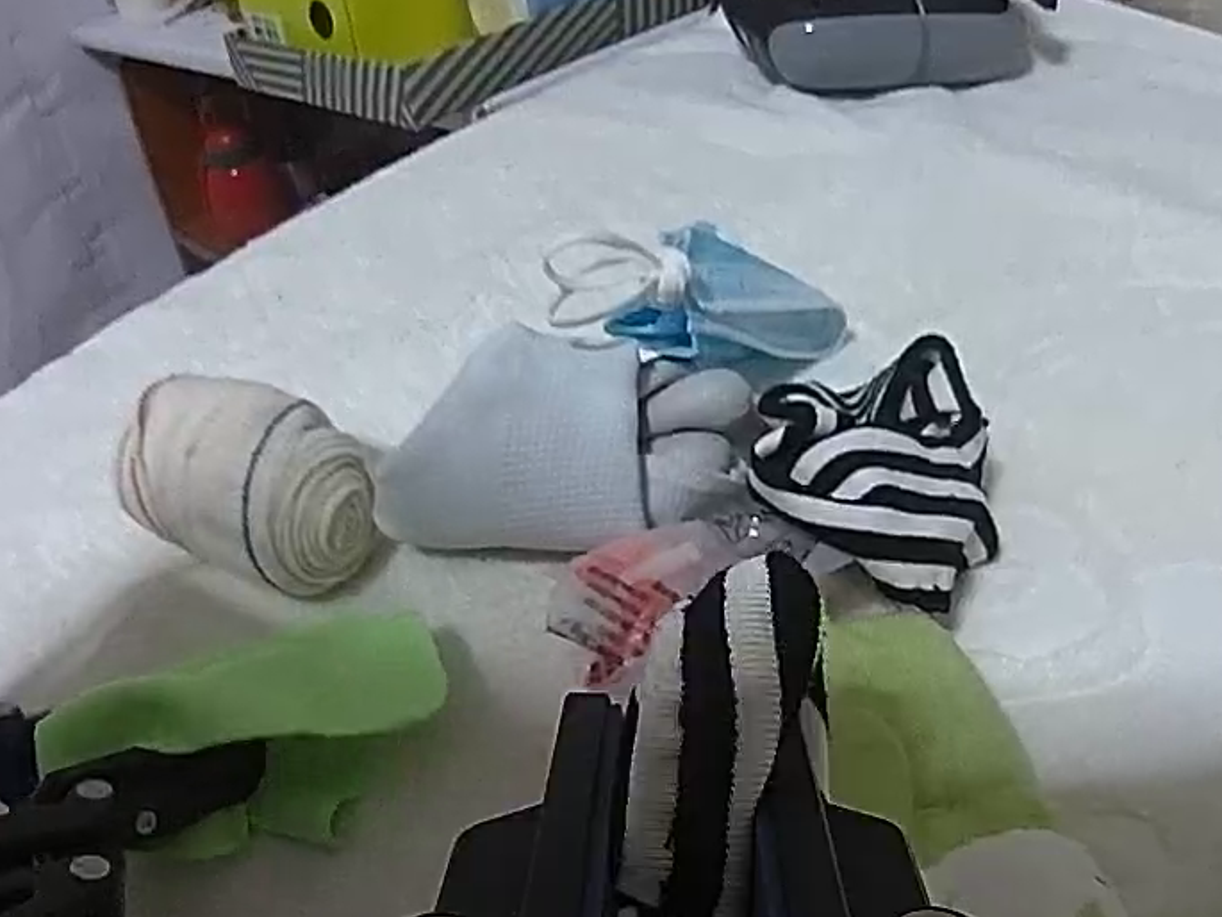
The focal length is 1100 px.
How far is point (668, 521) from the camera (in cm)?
24.9
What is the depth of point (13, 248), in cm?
102.3
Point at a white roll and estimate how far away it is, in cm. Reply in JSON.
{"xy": [241, 475], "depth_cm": 25.3}
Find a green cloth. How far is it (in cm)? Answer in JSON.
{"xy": [330, 693], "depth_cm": 21.0}
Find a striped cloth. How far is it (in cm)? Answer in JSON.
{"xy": [875, 468], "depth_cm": 21.9}
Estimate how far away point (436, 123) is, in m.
0.548
